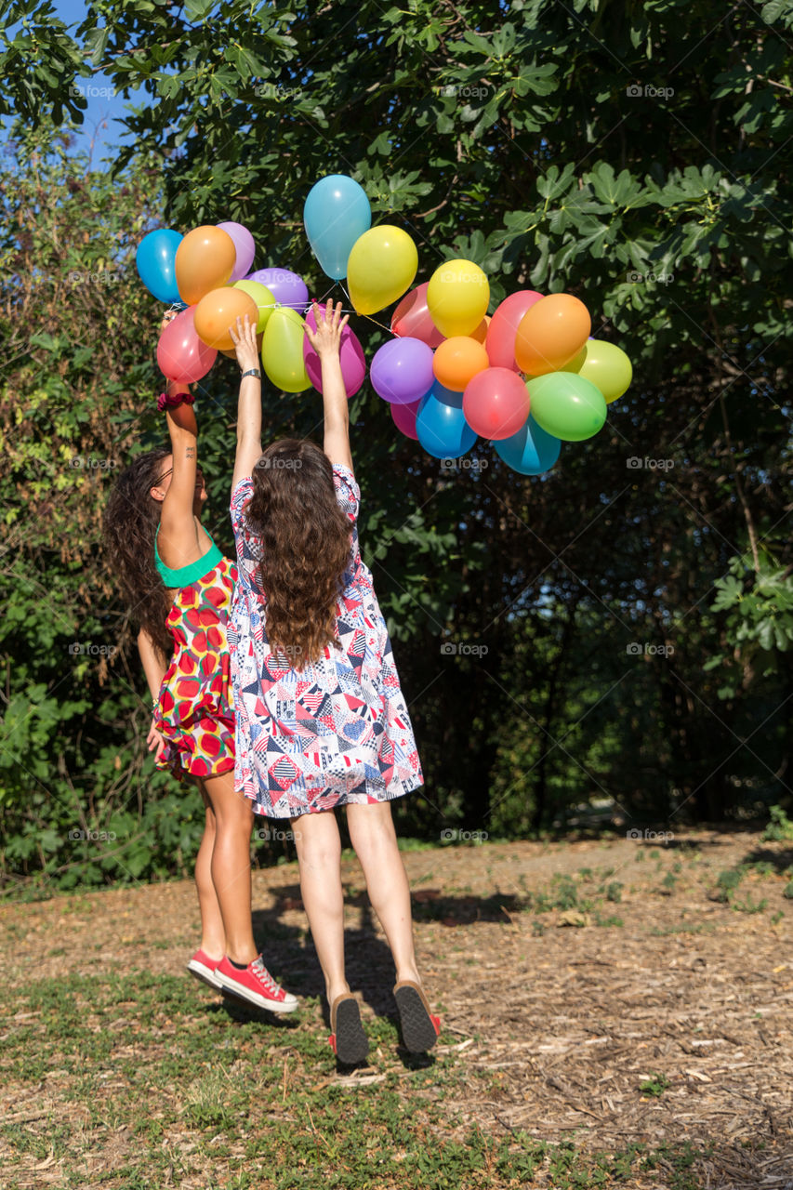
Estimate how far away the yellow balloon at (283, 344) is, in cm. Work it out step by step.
Edge pixels: (280, 306), (290, 392)
Real size ≈ 26.0 cm
Apparent size = sqrt((290 - 280)^2 + (392 - 306)^2) = 87 px
Focal length ≈ 980 px
Depth = focal length * real size / apparent size = 980 * 26.0 / 87 = 292.9 cm
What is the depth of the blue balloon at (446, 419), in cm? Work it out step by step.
Edge pixels: (435, 379), (435, 457)
Real size ≈ 24.6 cm
Apparent size = 457 - 379 = 78 px
Depth = focal length * real size / apparent size = 980 * 24.6 / 78 = 309.1 cm
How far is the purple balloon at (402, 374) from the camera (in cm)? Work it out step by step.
Edge pixels: (401, 337), (401, 404)
Real size ≈ 20.3 cm
Apparent size = 404 - 337 = 67 px
Depth = focal length * real size / apparent size = 980 * 20.3 / 67 = 296.9 cm
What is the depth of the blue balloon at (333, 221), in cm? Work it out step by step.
Edge pixels: (337, 175), (337, 280)
Real size ≈ 31.9 cm
Apparent size = 280 - 175 = 105 px
Depth = focal length * real size / apparent size = 980 * 31.9 / 105 = 297.7 cm
